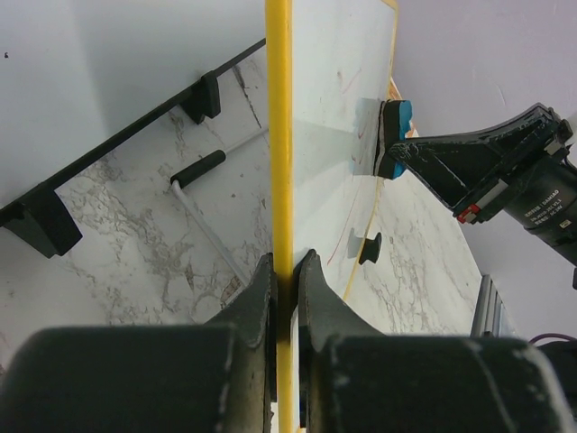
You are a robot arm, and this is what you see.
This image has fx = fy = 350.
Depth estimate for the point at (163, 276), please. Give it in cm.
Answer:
21.0
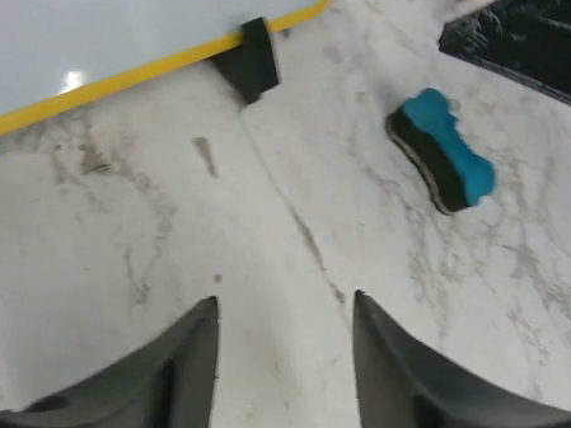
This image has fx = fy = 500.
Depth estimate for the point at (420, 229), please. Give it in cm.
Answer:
28.6
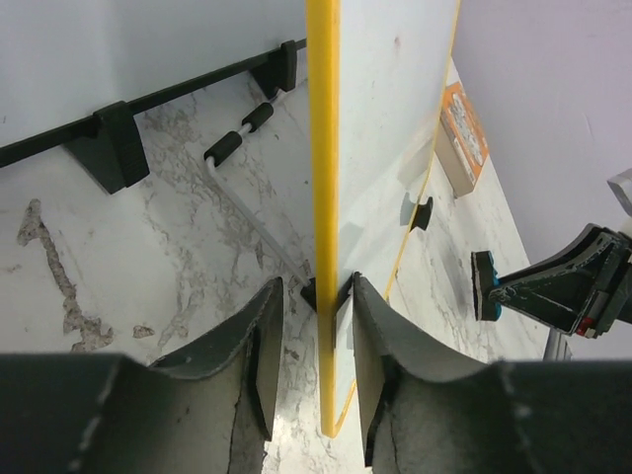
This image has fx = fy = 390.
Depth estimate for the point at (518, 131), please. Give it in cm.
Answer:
75.0
